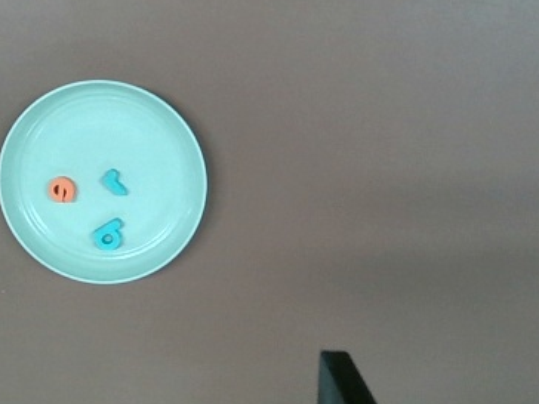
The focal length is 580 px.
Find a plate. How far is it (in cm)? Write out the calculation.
Pixel: (102, 166)
Edge pixels: (102, 80), (102, 283)
Span in the image = 283 − 80 = 203 px
Physical span ≈ 19.8 cm
Depth = focal length × physical span ÷ span in the image = 580 × 19.8 ÷ 203 = 56.6 cm
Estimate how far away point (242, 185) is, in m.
0.564
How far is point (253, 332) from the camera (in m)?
0.591
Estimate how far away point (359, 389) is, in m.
0.125
